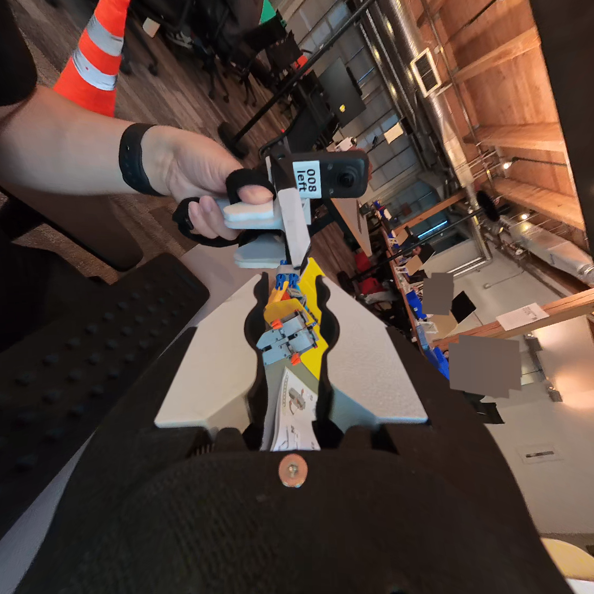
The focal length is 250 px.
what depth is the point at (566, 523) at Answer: around 4562 millimetres
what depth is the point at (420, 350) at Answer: around 2229 millimetres
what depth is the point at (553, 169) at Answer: around 4155 millimetres
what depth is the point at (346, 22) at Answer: around 1993 millimetres
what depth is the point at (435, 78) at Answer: around 4903 millimetres
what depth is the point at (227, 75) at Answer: around 3487 millimetres
